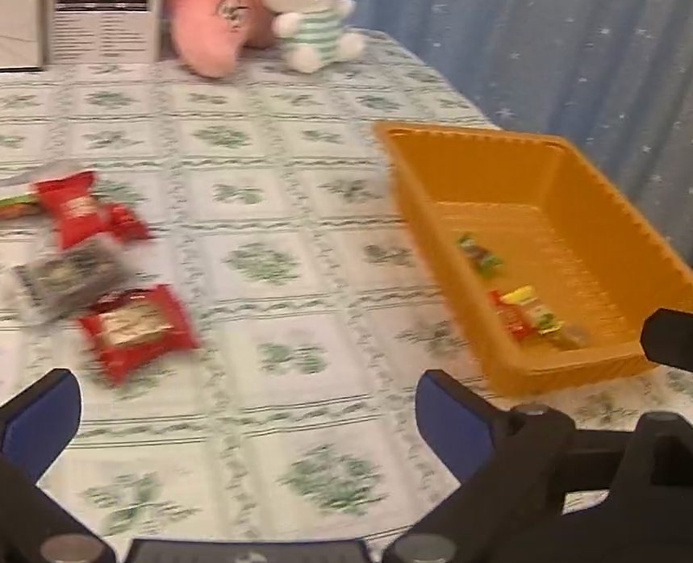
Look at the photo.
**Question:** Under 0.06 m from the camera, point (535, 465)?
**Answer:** no

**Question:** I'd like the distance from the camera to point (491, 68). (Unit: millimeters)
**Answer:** 1021 mm

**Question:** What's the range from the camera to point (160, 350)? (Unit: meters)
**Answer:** 0.328 m

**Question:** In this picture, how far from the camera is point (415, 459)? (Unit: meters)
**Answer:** 0.325 m

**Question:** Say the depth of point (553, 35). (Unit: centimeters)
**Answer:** 96.3 cm

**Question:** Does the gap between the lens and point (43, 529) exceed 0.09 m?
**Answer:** no

